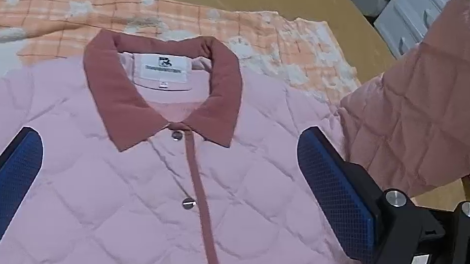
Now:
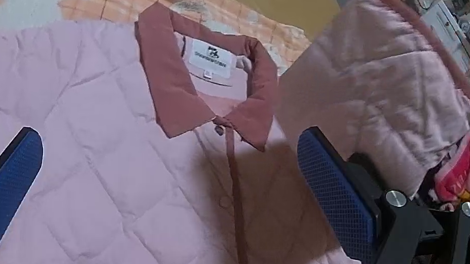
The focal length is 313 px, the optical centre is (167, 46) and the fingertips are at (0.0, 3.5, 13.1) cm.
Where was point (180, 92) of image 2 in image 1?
[128, 107]
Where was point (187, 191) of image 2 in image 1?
[145, 197]
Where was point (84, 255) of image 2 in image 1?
[47, 261]
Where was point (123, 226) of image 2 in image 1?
[83, 235]
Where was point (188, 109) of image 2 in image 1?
[138, 122]
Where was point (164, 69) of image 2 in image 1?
[109, 89]
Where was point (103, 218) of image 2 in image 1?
[63, 229]
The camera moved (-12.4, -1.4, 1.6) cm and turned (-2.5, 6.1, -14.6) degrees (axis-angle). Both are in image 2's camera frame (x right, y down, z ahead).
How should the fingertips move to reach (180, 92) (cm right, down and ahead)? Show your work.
In image 1: (128, 107)
Lens distortion: small
With the camera's turn undone = (128, 107) rotated by (2.5, -6.1, 14.6) degrees = (82, 78)
Disparity in x = 82 - 180 = -98 px
Pixels from centre = 82 - 167 = -85 px
Depth = (focal length · move right - pixels from centre · move ahead) / disparity = (313 · (-12.4) - (-85) · 1.6) / (-98) = (-3881.2 - (-136)) / (-98) = -3745.2 / (-98) = 38.2 cm
Right of the camera = (x - centre x) · depth / focal length = (180 - 167) · 38.2 / 313 = 1.6 cm
Down from the camera = (y - centre y) · depth / focal length = (92 - 46) · 38.2 / 313 = 5.6 cm
Offset = (right, down, depth) - fingertips = (1.6, 5.6, 38.2) - (0.0, 3.5, 13.1) = (1.6, 2.1, 25.1) cm
Between the fingers? no
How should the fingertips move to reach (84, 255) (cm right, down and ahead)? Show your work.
In image 1: (47, 261)
Lens distortion: too large to triangulate
Depth by eye ≈ 21.8 cm
Right of the camera ≈ -7.1 cm
Down from the camera ≈ 18.0 cm
Offset = (right, down, depth) - fingertips = (-7.1, 18.0, 21.8) - (0.0, 3.5, 13.1) = (-7.1, 14.5, 8.7) cm
Between the fingers? no
